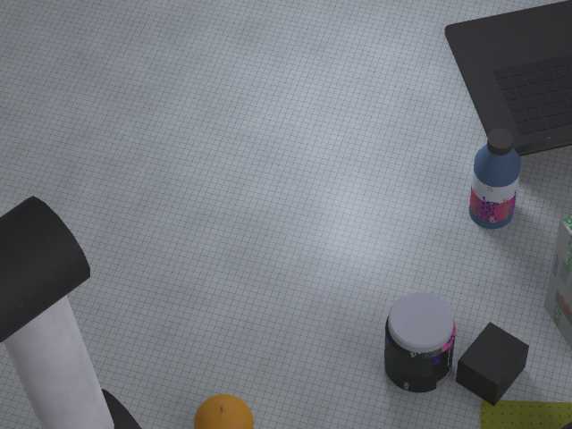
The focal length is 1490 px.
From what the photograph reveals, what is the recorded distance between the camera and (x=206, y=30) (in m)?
2.023

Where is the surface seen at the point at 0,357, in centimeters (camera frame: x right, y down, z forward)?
(-33.2, 16.7, 173.3)

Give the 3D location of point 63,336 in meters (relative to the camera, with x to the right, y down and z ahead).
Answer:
(-0.191, 0.105, 1.278)

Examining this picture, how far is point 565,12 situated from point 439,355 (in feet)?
1.992

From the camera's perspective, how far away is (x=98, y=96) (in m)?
1.961

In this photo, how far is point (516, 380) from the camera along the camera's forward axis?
169.2cm

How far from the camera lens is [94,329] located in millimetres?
1751

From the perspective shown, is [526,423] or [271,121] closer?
[526,423]

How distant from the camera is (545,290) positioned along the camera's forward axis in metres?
1.762

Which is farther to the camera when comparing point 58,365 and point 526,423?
point 526,423

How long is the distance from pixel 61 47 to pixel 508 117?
1.988 feet

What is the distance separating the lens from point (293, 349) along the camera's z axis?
1726 mm

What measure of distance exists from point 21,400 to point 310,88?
0.566 meters

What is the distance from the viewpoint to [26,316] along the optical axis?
1216 millimetres

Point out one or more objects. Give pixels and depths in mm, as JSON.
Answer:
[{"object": "jar", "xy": [419, 342], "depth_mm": 1607}]

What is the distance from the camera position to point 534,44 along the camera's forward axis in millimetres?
1973

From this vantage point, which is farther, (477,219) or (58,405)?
(477,219)

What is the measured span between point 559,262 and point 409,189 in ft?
0.863
